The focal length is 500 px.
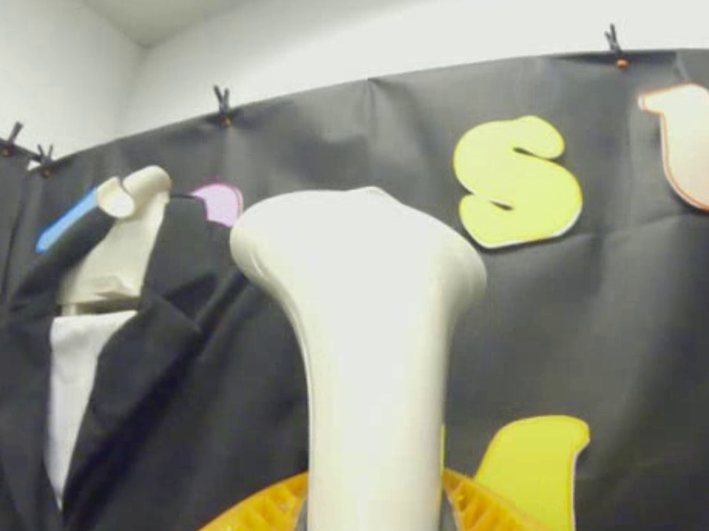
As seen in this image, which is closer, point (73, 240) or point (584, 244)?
point (73, 240)

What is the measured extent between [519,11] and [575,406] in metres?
1.31

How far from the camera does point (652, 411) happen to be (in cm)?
56.0

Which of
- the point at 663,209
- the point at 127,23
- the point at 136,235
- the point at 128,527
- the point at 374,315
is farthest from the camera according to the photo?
the point at 127,23

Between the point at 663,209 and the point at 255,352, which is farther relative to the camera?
the point at 663,209

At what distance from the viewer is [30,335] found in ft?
1.18

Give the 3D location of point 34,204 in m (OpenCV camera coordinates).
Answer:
(-0.820, -0.181, 1.072)

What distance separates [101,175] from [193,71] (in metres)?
1.06

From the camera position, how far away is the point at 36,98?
5.074 ft

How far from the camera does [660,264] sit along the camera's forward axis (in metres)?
0.62

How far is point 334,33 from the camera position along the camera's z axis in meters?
1.58

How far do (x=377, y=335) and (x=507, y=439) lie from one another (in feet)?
1.86

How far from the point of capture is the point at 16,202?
3.425 ft

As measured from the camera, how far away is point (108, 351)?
300 mm

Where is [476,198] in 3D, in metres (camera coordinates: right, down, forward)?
(0.188, -0.120, 0.752)

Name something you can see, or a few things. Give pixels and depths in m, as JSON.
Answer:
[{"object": "pale mannequin torso", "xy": [124, 236], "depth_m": 0.403}, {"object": "white shirt", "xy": [81, 374], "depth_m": 0.335}, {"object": "cream-white garment steamer", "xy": [368, 406], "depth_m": 0.118}]

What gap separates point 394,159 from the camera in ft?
2.73

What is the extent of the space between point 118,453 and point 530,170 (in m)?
0.70
